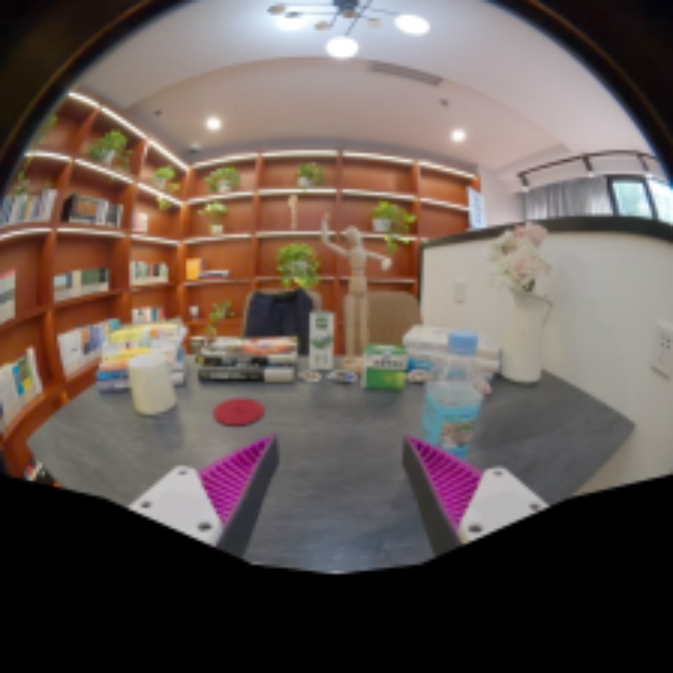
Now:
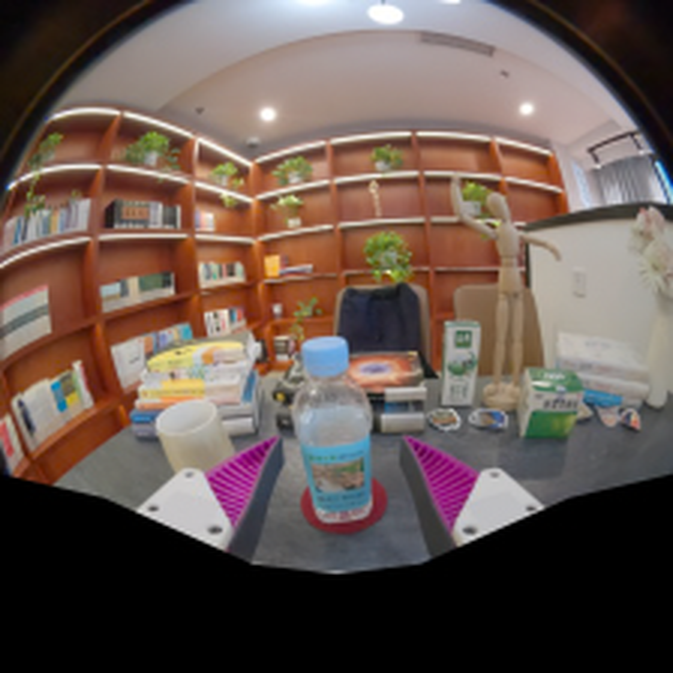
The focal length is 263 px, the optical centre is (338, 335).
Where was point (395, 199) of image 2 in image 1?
[311, 213]
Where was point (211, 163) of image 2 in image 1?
[155, 166]
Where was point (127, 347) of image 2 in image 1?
[69, 337]
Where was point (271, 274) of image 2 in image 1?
[191, 277]
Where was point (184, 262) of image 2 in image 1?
[119, 260]
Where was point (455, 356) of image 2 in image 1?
[316, 334]
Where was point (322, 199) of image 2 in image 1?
[245, 209]
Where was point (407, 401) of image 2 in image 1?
[282, 363]
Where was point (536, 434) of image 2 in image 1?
[374, 385]
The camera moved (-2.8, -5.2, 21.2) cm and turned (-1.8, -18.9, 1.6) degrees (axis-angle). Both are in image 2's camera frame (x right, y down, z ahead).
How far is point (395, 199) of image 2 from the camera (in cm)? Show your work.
Match in image 1: (311, 213)
Lens distortion: too large to triangulate
Estimated depth ≈ 210.6 cm
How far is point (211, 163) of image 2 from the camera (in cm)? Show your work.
Match in image 1: (155, 166)
Lens distortion: too large to triangulate
Estimated depth ≈ 190.2 cm
